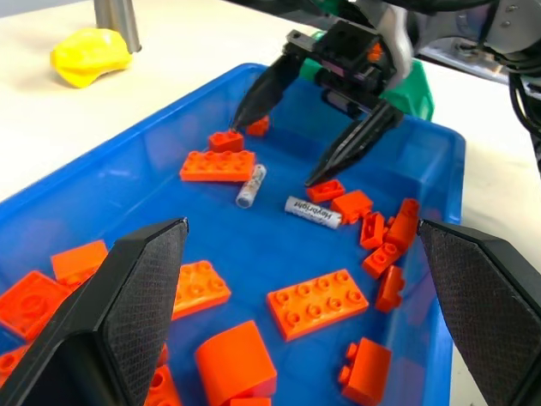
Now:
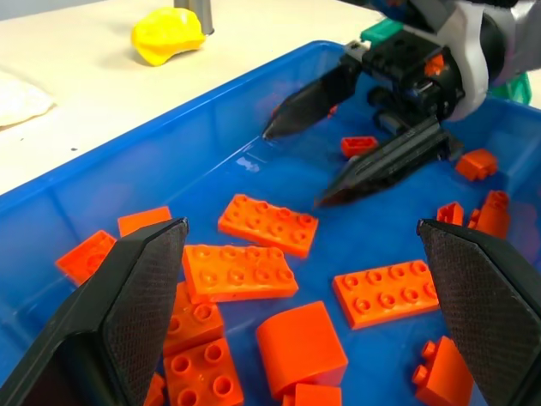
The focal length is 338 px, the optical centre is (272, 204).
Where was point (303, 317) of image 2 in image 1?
[236, 337]
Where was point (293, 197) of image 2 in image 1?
[228, 219]
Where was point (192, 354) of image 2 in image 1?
hidden
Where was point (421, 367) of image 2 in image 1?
[345, 368]
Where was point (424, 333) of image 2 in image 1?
[349, 336]
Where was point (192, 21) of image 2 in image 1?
[116, 41]
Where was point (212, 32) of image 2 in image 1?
[139, 49]
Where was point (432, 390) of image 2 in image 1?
[353, 386]
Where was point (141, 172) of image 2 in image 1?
[73, 209]
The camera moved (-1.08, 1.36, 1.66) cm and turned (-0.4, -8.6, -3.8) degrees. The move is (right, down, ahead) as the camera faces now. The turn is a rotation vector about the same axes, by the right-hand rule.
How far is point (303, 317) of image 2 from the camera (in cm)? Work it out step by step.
Same point in image 1: (236, 337)
Lens distortion: small
Without the rotation = (236, 337) rotated by (0.4, 8.6, 3.8) degrees = (278, 332)
Disparity in x = 278 - 303 = -25 px
Pixels from centre = 278 - 272 = 6 px
Depth = (focal length * move right - pixels from centre * move ahead) / disparity = (338 * (-1.08) - 6 * 1.66) / (-25) = (-365.04 - 9.96) / (-25) = -375 / (-25) = 15.0 cm
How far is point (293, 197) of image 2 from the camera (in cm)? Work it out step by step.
Same point in image 1: (228, 219)
Lens distortion: small
Without the rotation = (228, 219) rotated by (0.4, 8.6, 3.8) degrees = (278, 215)
Disparity in y = 215 - 197 = 18 px
Pixels from centre = 215 - 204 = 11 px
Depth = (focal length * move down - pixels from centre * move ahead) / disparity = (338 * 1.36 - 11 * 1.66) / 18 = (459.68 - 18.26) / 18 = 441.42 / 18 = 24.5 cm
